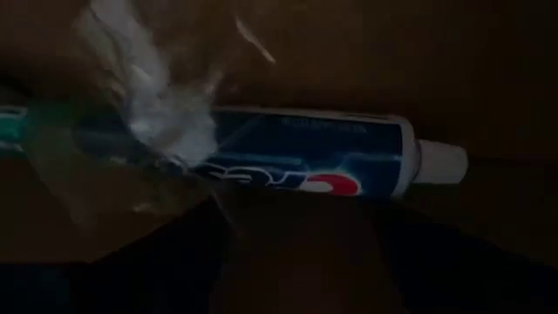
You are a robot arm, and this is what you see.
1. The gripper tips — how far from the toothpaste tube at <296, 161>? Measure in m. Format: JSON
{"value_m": 0.029}
